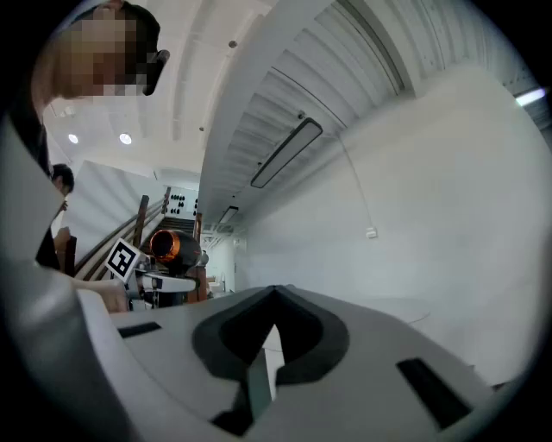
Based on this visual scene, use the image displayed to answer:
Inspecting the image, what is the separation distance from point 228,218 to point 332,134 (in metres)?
2.764

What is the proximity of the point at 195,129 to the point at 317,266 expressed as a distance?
4.845m

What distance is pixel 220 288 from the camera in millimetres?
4623

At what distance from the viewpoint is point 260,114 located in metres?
1.171

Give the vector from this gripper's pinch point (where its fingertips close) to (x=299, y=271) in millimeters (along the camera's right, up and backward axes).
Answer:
(308, -655, -1581)

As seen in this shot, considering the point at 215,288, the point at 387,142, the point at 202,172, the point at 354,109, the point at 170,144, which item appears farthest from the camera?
the point at 215,288

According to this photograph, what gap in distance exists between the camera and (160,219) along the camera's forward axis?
336.3 cm

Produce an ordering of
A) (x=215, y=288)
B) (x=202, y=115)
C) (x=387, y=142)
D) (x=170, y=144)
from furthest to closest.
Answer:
(x=215, y=288) > (x=170, y=144) > (x=202, y=115) > (x=387, y=142)

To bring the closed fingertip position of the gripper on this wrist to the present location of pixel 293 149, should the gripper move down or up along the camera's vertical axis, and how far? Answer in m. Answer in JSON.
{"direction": "up", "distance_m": 0.765}

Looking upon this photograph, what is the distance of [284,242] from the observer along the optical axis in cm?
205.0

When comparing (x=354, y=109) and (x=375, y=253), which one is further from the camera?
(x=354, y=109)

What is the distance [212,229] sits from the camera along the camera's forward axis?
4.364 metres

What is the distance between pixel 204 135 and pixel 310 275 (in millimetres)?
4820

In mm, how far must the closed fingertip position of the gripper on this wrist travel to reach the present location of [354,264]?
1304

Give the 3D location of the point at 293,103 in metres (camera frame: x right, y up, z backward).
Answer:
(0.165, 1.192, -1.067)

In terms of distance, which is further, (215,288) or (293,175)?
(215,288)

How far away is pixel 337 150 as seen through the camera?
1413 millimetres

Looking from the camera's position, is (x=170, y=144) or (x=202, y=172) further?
(x=170, y=144)

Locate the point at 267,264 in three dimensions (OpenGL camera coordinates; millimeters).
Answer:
(-182, -845, -2359)

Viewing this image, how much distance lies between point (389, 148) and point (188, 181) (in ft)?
23.250

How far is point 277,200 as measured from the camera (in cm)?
239.3

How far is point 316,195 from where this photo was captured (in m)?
1.639

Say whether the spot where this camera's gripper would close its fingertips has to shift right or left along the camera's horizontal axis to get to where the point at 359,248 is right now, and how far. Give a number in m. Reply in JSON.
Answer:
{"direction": "right", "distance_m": 0.777}

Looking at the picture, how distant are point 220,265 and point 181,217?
9.655ft

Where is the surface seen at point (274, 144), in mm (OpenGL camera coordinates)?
(-38, 1001, -1600)

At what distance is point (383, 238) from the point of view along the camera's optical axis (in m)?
0.928

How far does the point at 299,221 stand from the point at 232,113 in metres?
1.504
